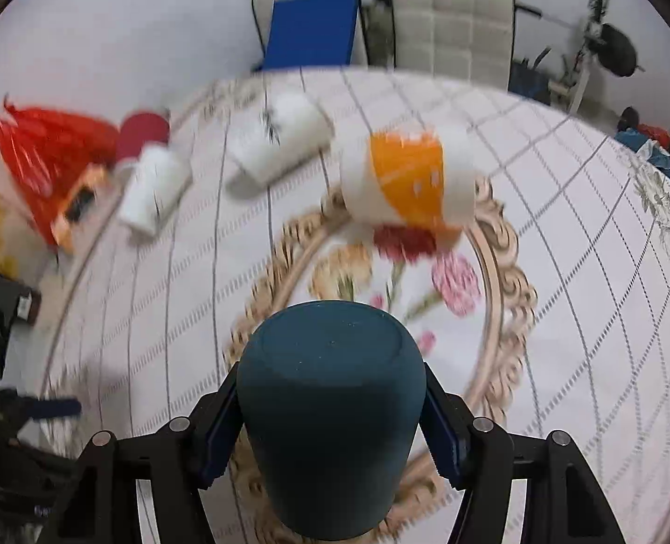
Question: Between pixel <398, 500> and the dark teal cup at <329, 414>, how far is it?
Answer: 11.1 cm

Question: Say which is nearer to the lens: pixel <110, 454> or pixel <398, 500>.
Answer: pixel <110, 454>

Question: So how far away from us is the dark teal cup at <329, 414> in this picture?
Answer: 7.2 cm

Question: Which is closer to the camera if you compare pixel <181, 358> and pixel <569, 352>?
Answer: pixel <569, 352>

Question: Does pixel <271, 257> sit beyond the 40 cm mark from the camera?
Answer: no

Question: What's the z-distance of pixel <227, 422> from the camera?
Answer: 7.8 cm

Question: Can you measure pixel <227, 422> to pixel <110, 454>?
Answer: 4.1 cm

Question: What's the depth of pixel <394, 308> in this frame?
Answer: 17.2 cm

